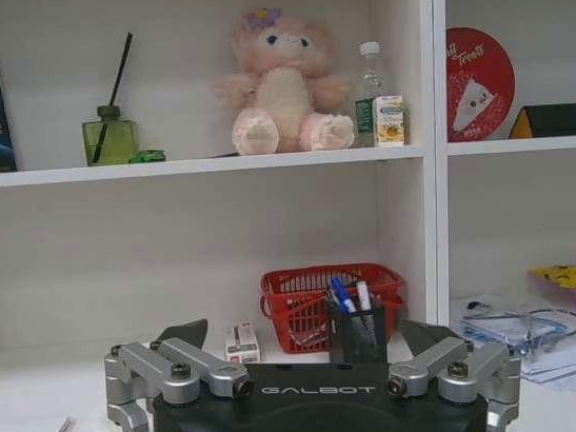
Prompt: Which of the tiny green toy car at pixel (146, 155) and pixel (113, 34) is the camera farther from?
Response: pixel (113, 34)

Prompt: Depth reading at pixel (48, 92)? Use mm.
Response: 785

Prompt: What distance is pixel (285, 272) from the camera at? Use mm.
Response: 856

